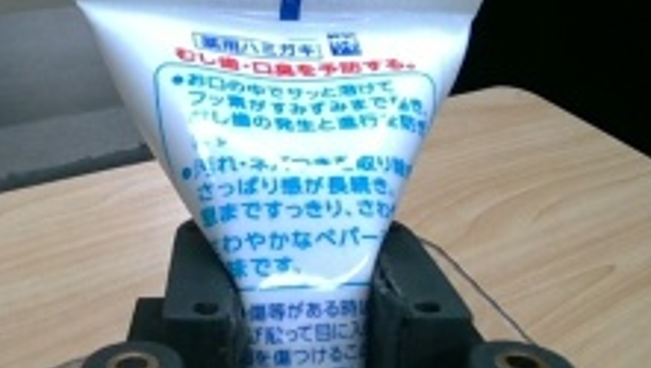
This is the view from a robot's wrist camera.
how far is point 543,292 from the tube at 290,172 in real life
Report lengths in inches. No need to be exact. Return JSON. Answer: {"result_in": 11}
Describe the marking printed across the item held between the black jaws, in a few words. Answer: Japanese text, mostly blue with a red line
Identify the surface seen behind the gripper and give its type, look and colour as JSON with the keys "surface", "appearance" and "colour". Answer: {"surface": "table", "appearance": "wood grain", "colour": "light brown"}
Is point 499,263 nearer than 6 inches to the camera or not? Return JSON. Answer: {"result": false}
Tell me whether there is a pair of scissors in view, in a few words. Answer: No, no scissors in view.
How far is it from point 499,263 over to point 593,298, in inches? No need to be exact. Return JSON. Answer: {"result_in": 2}
